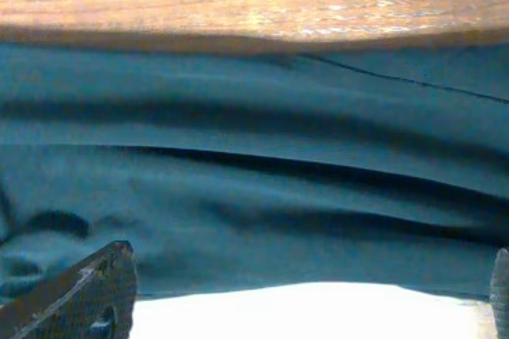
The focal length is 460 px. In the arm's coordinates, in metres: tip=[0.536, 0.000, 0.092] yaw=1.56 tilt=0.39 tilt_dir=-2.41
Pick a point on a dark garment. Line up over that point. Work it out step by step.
Dark garment: pixel (333, 166)
Where the gripper would land: (380, 164)
Gap right in the image ≈ -0.020 m
Gap up in the image ≈ -0.003 m
Image right, in the arm's axes = (cos(yaw), sin(yaw)) = (cos(1.56), sin(1.56)) = (0.011, 1.000)
Image up, in the arm's axes = (-sin(yaw), cos(yaw)) = (-1.000, 0.011)
Move = gap right × image right + gap up × image up = -0.020 × (0.011, 1.000) + (-0.003) × (-1.000, 0.011) = (0.003, -0.020) m
New position = tip + move = (0.536, 0.000) + (0.003, -0.020) = (0.539, -0.020) m
Length of the move = √(0.003² + (-0.020)²) = 0.02022 m
Already lined up (within 0.02 m)? 0.02022 ≥ 0.02, so no
